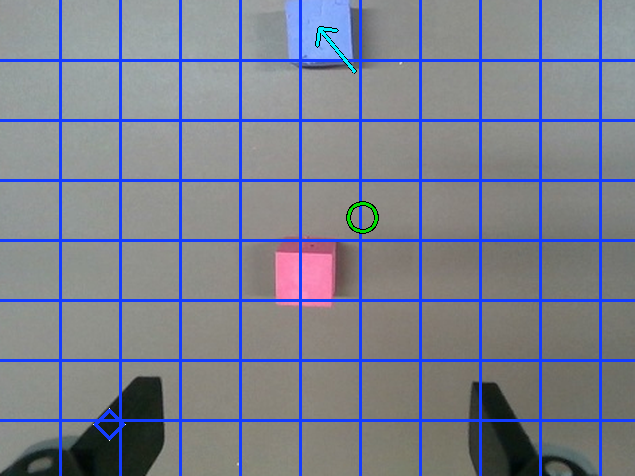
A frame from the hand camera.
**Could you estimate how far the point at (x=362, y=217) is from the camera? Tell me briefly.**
The estimated depth of the point at (x=362, y=217) from the camera is 59.1 centimetres.

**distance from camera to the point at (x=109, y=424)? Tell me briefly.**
The camera sees the point at (x=109, y=424) at a depth of 12.9 centimetres.

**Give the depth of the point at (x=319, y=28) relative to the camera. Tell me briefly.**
The point at (x=319, y=28) is at a depth of 48.8 centimetres.

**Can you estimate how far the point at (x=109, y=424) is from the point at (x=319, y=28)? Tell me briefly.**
Going straight from the point at (x=319, y=28) to the point at (x=109, y=424) covers 43.6 centimetres.

